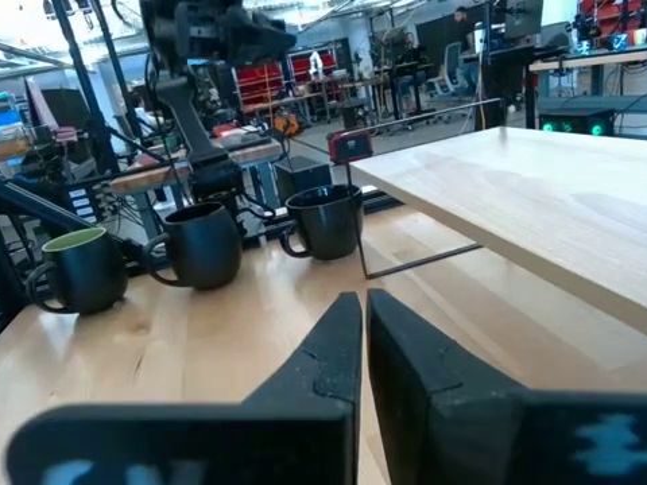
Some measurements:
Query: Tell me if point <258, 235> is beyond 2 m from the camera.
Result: No.
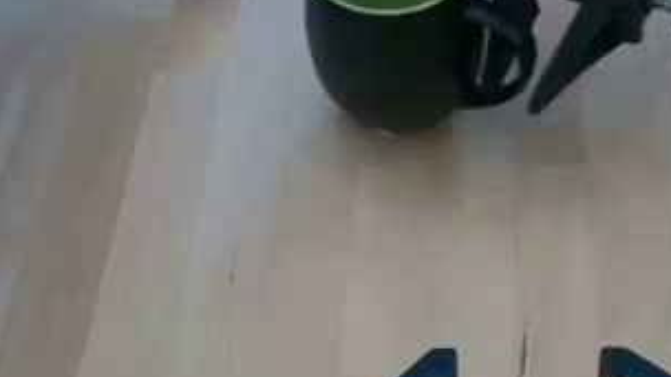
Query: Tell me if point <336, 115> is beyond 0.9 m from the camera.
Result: No.
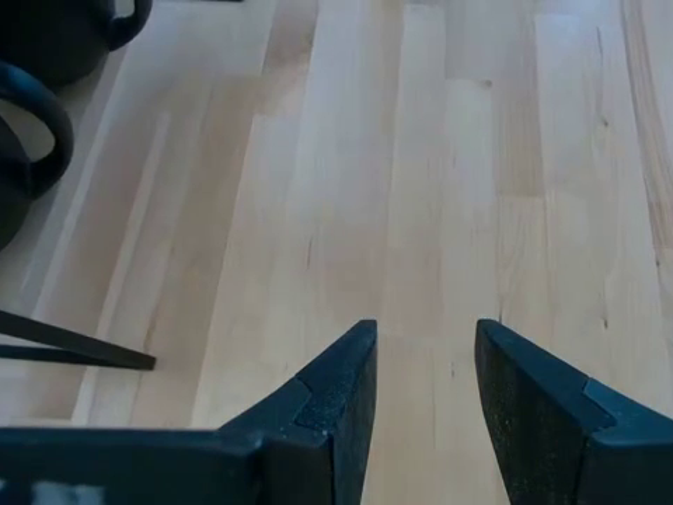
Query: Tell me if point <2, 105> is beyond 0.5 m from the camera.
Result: No.
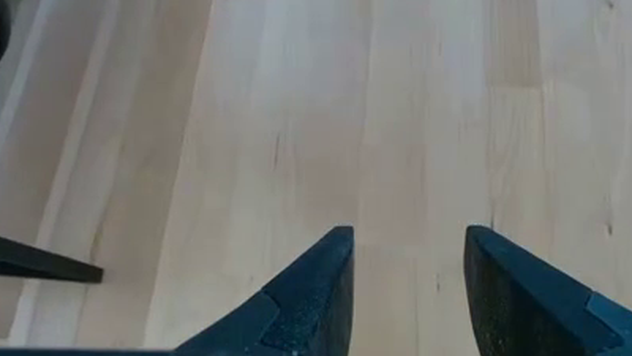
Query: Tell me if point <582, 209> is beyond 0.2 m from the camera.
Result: Yes.
